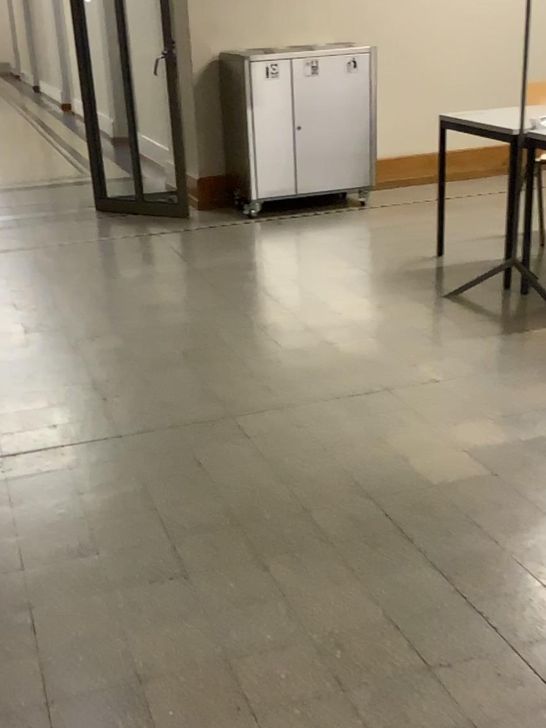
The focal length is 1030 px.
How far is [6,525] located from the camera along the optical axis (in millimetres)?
2927

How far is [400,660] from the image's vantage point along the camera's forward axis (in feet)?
7.23

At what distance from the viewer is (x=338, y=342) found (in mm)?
4310

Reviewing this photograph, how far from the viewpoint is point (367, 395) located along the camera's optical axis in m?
3.72

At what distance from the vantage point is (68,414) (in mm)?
3730

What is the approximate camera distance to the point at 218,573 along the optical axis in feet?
8.55

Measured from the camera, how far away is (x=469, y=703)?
6.74ft

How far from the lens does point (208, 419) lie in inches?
142

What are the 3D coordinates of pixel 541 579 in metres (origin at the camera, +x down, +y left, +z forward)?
(0.53, -0.66, 2.49)

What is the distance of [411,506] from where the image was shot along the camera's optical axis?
113 inches

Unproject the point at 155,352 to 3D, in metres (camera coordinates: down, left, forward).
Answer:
(-0.05, 0.49, 4.33)

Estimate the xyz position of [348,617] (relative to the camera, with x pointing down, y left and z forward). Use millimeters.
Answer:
(596, -177, 2381)
